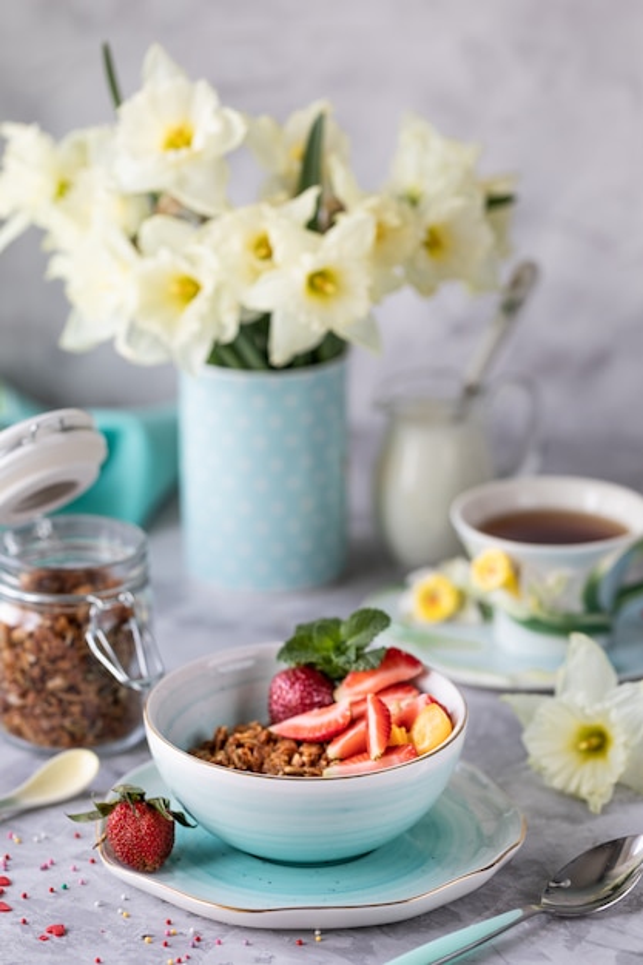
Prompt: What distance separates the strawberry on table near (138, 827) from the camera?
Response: around 1.00 m

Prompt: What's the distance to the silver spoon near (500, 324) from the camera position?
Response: around 1.34 m

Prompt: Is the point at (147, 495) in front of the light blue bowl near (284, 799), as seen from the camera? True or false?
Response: false

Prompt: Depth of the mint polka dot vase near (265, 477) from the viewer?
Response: around 1.31 m

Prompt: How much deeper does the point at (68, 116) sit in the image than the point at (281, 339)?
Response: around 0.27 m

